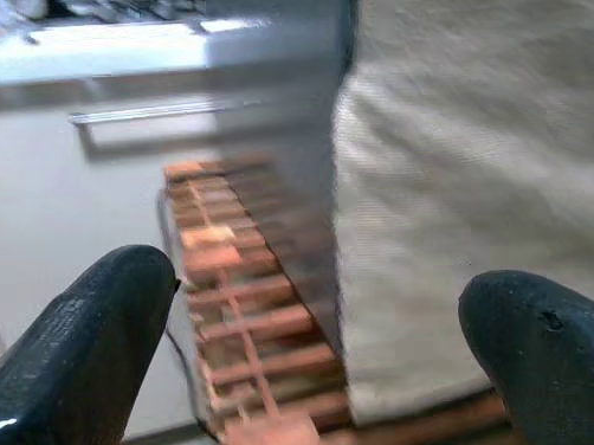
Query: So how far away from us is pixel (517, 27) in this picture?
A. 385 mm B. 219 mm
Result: B.
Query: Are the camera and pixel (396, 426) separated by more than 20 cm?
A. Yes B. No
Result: A.
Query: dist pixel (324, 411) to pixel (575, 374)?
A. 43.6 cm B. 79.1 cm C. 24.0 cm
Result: C.
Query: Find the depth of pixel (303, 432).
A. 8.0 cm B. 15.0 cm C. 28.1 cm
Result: C.
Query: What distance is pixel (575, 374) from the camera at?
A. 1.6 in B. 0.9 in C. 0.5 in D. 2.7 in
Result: D.
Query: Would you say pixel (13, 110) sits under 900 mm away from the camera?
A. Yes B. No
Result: A.
